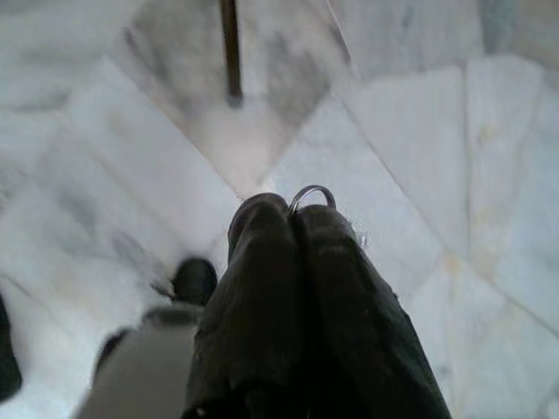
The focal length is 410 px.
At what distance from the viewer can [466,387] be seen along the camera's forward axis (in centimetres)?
72.0

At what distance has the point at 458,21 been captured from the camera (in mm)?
710

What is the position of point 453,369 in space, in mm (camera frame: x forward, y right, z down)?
(715, 304, 281)

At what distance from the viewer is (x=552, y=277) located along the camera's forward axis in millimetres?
739

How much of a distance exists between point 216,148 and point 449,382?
0.57 meters

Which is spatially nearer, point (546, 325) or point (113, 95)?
point (113, 95)

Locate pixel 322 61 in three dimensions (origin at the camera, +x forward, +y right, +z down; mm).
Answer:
(673, 71, -247)

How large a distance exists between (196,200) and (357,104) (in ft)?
1.03

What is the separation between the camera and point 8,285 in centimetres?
60.3

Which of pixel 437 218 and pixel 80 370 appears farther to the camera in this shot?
pixel 437 218

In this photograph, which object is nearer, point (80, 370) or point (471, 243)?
point (80, 370)

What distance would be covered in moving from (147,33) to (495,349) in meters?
0.80

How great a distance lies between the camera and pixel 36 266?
0.61 m

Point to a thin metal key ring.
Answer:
[313, 193]

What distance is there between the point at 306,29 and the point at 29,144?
1.564 ft

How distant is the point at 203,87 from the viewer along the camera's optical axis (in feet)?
2.11

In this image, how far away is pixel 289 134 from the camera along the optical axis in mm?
664

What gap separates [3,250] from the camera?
1.969 feet
